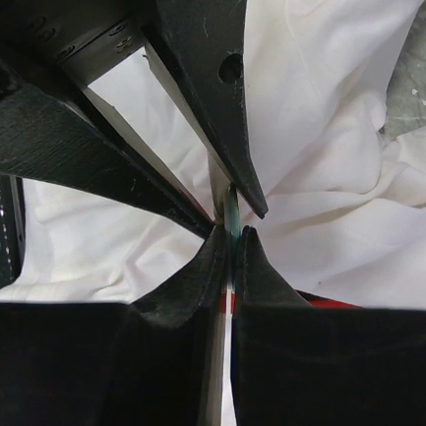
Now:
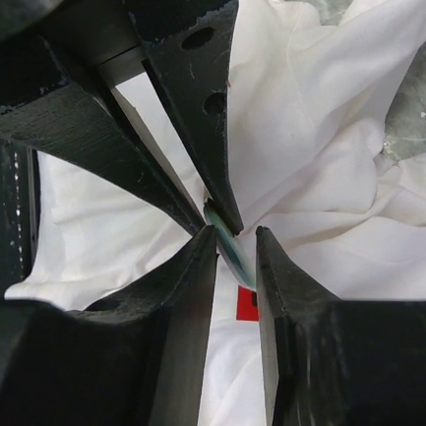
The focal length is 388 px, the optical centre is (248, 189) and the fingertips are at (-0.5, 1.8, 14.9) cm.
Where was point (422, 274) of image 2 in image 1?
[422, 256]
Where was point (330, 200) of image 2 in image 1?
[333, 178]
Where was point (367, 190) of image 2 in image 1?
[371, 167]
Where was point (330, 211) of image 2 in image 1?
[333, 190]
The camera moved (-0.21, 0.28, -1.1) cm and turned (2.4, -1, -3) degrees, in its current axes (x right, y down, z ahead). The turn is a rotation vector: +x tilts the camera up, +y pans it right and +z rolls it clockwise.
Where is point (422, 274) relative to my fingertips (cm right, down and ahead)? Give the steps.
In image 1: (422, 256)
Lens distortion: small, but there's too little parallax to triangulate reliably
Depth by eye ≈ 25.0 cm
Right of the camera ≈ 11.3 cm
Down from the camera ≈ 5.6 cm
From the fingertips = (right, down, depth) - fingertips = (11.3, 5.6, 25.0) - (-0.5, 1.8, 14.9) = (11.8, 3.8, 10.1) cm
Would closing now pinch that exact spot? no
